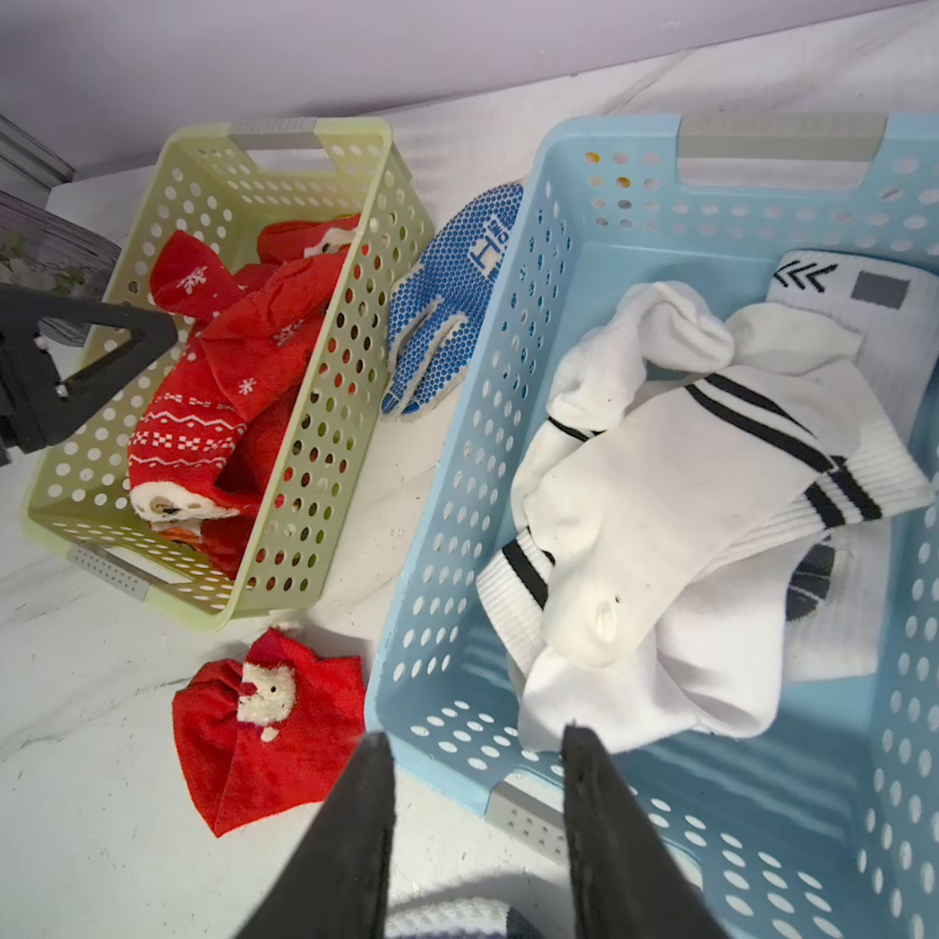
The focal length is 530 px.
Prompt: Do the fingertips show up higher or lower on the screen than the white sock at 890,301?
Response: The fingertips are lower in the 2D image.

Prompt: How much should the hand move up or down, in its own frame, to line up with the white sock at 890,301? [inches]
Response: For the arm to point straight at the white sock at 890,301, its up/down shift in the gripper's own frame is 1.5 inches up.

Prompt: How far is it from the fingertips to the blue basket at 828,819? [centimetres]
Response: The Euclidean distance from the gripper fingertips to the blue basket at 828,819 is 23.1 centimetres.

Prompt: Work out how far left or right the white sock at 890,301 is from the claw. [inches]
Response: To be in line with the white sock at 890,301, the fingertips should slide 7.9 inches right.

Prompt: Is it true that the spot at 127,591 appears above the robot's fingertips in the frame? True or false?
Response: True.

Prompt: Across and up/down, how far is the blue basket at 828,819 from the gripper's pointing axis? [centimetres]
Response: In the gripper frame, pointing the fingers straight at the blue basket at 828,819 calls for a shift of 15.6 centimetres right and 14.9 centimetres down.

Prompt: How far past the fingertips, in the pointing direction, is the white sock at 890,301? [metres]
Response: Along where the gripper points, the separation between its tips and the white sock at 890,301 is 0.199 metres.

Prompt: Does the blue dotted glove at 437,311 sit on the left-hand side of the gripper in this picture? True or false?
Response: True.

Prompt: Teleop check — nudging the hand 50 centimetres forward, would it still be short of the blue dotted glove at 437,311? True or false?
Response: False.

